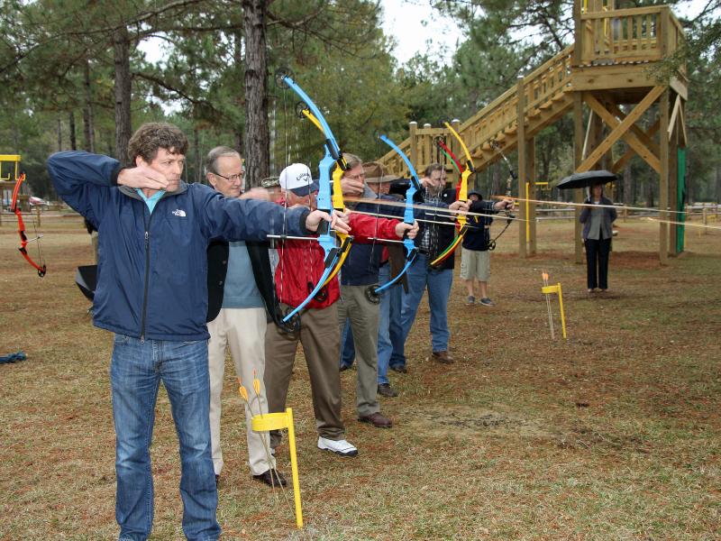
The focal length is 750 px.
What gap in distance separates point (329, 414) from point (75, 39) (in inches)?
489

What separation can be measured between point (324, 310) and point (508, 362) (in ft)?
10.4

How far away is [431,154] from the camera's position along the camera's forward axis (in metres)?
17.1

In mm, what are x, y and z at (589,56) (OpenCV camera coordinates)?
(4639, -4329, 15133)

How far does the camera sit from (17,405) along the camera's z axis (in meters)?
5.82

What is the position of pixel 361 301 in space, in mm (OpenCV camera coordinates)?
(9, 207, 4988)

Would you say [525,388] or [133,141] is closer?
[133,141]

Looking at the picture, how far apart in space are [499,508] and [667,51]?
42.2 ft

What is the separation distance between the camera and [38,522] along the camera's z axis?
3693mm

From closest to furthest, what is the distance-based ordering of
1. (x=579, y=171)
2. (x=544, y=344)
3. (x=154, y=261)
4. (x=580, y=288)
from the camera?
(x=154, y=261) → (x=544, y=344) → (x=580, y=288) → (x=579, y=171)

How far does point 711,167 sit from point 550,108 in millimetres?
41583

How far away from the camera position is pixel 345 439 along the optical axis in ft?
15.8

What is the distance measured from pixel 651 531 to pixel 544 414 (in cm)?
193

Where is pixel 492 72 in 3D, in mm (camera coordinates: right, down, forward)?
(6198, -9286, 35125)

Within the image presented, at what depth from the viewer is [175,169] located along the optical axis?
296 cm

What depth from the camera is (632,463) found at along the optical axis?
14.1 feet

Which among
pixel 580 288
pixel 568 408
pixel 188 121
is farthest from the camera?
pixel 188 121

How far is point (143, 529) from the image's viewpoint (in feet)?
10.3

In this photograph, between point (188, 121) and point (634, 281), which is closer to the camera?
point (634, 281)

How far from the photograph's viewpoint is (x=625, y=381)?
20.4ft

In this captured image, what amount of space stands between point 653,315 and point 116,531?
759 centimetres

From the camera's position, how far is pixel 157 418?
5.42 m

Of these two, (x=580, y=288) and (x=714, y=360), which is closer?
(x=714, y=360)
